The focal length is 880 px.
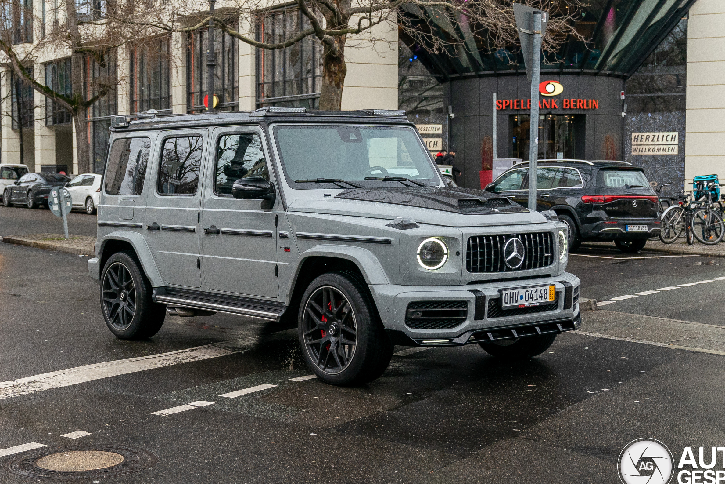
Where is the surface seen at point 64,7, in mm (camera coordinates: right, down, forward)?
(-11819, -9295, 34780)

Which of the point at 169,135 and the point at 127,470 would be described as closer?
the point at 127,470

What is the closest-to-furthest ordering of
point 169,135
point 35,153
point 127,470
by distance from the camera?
1. point 127,470
2. point 169,135
3. point 35,153

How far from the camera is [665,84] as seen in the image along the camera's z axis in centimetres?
3163

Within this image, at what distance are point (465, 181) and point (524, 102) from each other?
11.8 feet

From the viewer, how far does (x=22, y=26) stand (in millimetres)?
36143

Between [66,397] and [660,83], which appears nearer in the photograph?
[66,397]

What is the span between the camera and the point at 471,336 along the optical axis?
5.88 metres

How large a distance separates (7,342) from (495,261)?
15.4 ft

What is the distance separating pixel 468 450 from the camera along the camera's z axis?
15.9ft

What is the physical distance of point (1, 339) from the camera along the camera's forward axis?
8.20m

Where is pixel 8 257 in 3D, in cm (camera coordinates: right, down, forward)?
(-641, 29, 1593)

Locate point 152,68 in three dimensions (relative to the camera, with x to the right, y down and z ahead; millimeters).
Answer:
(-9472, -7812, 39486)

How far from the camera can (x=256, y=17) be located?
20.2 meters

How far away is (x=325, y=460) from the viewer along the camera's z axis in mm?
4705

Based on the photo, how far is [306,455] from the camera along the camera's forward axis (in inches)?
188

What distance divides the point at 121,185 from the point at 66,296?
10.8ft

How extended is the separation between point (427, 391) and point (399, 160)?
2.10 metres

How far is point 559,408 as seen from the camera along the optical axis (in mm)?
5752

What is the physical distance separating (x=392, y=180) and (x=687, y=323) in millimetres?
3904

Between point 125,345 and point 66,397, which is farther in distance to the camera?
point 125,345

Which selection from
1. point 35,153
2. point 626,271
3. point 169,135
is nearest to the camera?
point 169,135

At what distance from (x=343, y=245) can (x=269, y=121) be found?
1376 millimetres
